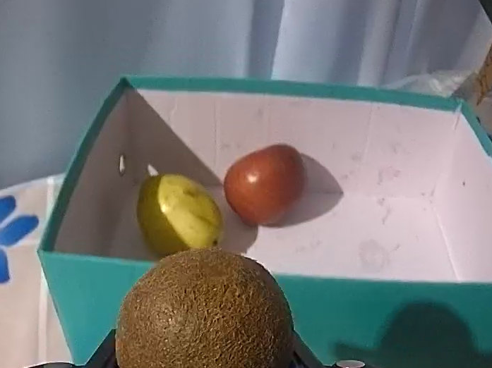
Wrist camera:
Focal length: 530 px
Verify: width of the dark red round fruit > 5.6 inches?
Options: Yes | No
No
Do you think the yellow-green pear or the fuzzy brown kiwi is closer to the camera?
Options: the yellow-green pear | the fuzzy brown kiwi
the fuzzy brown kiwi
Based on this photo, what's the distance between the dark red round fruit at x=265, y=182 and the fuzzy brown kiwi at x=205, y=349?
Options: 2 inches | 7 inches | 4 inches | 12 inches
12 inches
